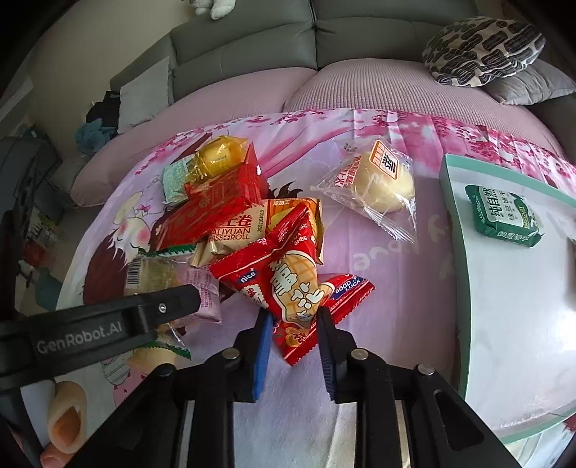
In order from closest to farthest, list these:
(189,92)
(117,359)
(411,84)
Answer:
1. (117,359)
2. (411,84)
3. (189,92)

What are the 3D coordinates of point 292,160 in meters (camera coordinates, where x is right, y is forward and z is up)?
(0.000, 0.241, 0.109)

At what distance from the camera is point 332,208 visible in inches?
7.41

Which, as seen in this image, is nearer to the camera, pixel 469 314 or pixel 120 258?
pixel 469 314

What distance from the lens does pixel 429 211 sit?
16.3cm

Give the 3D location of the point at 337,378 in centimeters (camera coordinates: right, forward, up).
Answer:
(1.6, 6.9, -4.4)

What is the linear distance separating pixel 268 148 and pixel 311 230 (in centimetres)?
19.4

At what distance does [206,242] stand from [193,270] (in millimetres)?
23

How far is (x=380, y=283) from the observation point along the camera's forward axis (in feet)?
0.472

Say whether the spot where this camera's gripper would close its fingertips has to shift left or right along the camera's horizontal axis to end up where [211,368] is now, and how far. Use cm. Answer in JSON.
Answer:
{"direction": "left", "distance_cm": 2.9}

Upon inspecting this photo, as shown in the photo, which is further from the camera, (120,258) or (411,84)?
(411,84)

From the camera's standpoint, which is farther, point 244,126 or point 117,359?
point 244,126

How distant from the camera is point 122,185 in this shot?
33.6cm

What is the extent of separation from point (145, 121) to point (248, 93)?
78.0 cm

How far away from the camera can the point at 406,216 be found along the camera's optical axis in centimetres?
15.9

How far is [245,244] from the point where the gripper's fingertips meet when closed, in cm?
5.7

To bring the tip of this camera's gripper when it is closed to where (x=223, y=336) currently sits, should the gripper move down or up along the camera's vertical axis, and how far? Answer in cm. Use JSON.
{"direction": "down", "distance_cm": 2.5}

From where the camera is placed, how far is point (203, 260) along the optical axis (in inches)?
5.98

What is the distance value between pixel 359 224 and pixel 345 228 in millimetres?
12

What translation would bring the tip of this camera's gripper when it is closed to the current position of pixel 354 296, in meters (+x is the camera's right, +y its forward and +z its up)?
(0.038, 0.003, 0.010)

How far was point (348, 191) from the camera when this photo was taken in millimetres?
145

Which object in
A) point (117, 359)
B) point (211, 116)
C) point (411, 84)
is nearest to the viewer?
point (117, 359)

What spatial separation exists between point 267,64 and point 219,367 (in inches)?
40.24

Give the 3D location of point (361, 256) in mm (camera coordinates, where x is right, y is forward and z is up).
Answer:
(51, 158, -2)

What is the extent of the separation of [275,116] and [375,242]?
0.977 ft

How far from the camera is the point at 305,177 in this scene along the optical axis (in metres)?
0.218

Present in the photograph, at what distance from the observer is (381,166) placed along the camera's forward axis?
0.464 ft
